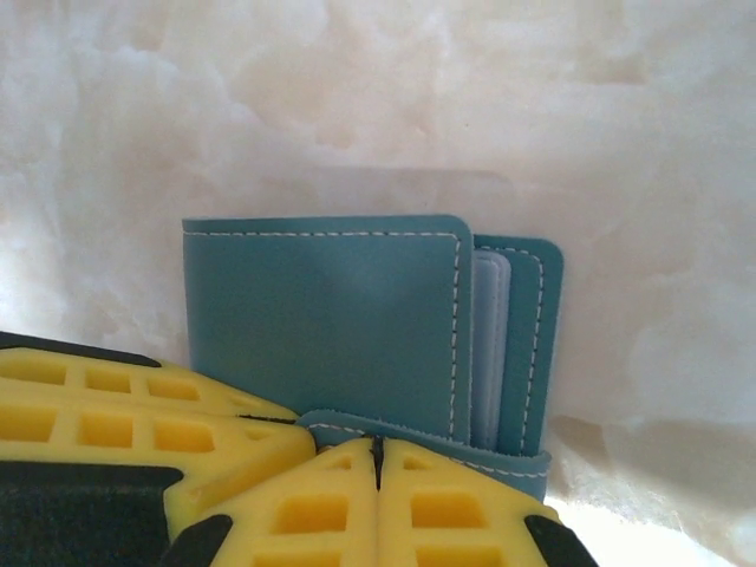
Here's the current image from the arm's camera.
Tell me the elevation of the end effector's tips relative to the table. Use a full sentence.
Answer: To bring its tips level with the table, the hand must descend 1.6 centimeters.
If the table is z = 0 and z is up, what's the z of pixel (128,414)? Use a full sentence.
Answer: Measured up from the table, pixel (128,414) is at 4.5 centimeters.
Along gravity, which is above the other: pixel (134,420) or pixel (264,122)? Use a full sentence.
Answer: Of pixel (134,420) and pixel (264,122), pixel (134,420) is higher.
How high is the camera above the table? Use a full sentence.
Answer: The lens's height over the table is 9.7 centimeters.
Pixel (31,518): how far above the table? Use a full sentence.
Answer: Measured up from the table, pixel (31,518) is at 6.6 centimeters.
